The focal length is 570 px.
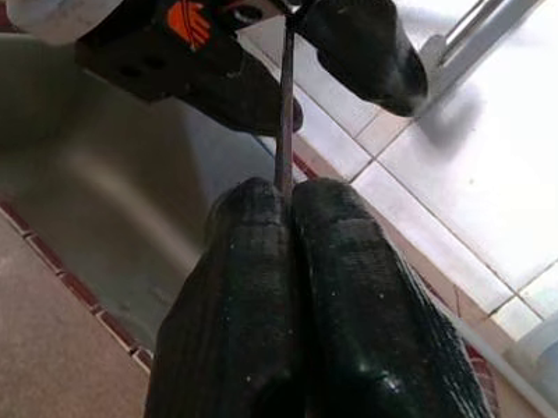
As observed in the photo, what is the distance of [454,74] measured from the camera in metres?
0.539

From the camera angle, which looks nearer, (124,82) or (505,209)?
(124,82)

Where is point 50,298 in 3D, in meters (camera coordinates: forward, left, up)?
(0.192, 0.079, -0.031)

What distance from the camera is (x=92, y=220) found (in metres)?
0.507

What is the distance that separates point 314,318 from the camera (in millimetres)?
67

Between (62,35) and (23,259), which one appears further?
(23,259)

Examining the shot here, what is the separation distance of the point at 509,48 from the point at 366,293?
0.528 meters

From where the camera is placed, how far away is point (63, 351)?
0.180 m

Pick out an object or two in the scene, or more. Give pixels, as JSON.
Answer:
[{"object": "fork", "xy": [286, 92]}]

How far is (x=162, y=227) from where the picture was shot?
0.546 m

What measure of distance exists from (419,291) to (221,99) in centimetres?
11.1

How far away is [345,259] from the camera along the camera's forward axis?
0.228ft

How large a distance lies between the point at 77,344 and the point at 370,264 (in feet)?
0.481

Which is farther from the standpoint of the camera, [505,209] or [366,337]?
[505,209]

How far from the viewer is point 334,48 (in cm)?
15.4

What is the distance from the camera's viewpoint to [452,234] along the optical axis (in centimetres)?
57.7

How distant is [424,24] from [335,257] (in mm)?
518

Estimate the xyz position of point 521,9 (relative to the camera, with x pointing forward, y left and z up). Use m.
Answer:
(0.510, -0.222, 0.183)
